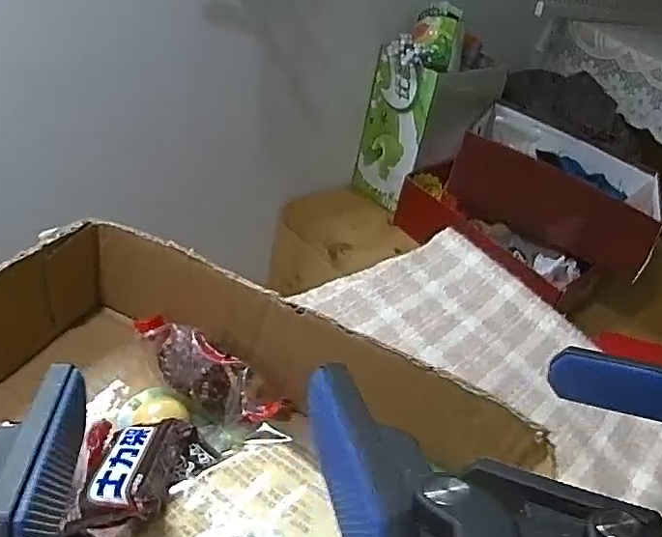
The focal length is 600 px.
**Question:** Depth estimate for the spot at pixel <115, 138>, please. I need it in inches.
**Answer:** The camera is 25.2 in from the spot at pixel <115, 138>.

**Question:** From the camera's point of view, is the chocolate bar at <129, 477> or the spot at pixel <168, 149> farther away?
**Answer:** It would be the spot at pixel <168, 149>.

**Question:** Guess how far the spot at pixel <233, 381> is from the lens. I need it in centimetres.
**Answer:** Close to 26.1 cm.

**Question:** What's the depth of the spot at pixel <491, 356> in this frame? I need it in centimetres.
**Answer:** The camera is 36.6 cm from the spot at pixel <491, 356>.

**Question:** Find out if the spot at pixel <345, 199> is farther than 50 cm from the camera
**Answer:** Yep

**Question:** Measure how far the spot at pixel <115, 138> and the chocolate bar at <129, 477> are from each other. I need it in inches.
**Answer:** 20.7 in or so.

